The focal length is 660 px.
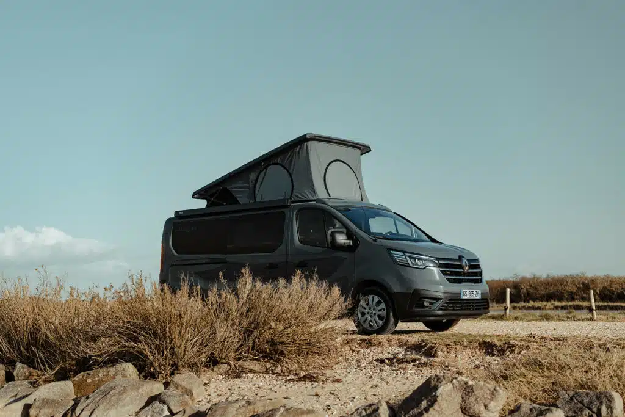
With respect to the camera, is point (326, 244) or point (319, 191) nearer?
point (326, 244)

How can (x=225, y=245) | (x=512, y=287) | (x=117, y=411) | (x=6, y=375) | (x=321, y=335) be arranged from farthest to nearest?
(x=512, y=287), (x=225, y=245), (x=6, y=375), (x=321, y=335), (x=117, y=411)

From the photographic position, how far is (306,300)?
867cm

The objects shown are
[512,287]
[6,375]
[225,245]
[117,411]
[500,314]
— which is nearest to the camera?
[117,411]

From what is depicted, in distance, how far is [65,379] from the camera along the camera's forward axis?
8836mm

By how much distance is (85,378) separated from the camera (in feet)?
25.7

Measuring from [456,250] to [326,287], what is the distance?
2267 millimetres

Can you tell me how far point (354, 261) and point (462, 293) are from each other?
1759mm

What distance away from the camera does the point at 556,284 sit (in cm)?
3341

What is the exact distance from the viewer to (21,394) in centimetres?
839

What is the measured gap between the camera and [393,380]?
23.0 feet

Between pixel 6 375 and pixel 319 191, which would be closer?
pixel 6 375

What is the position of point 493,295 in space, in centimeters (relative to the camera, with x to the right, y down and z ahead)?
(940, 450, 3422)

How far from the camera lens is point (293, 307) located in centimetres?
825

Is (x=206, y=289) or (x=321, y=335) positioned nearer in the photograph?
(x=321, y=335)

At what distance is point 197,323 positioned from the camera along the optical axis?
7.92 metres

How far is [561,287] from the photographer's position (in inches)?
1298

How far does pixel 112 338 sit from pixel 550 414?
515 centimetres

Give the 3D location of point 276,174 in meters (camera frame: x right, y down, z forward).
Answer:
(-0.75, -0.72, 13.92)

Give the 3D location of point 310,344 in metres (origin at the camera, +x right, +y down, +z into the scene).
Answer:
(-0.02, 1.68, 8.16)

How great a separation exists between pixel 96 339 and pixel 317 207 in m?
4.04

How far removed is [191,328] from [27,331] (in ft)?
12.7

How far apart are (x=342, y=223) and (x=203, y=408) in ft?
15.1
